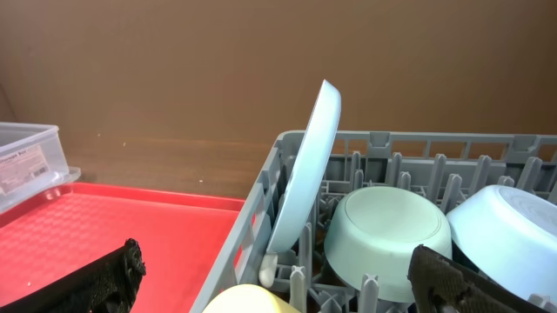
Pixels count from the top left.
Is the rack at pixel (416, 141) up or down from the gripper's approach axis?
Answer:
The gripper should go down.
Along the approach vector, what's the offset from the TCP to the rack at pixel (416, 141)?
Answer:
12.3 inches along the approach axis.
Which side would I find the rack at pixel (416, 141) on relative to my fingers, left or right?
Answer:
Right, that's it.
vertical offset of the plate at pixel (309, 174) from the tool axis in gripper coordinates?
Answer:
Move the gripper 1.0 inches down.
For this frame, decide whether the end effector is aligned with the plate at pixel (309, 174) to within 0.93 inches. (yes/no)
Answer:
No.
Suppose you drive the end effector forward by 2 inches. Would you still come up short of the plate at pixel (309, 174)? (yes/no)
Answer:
Yes.
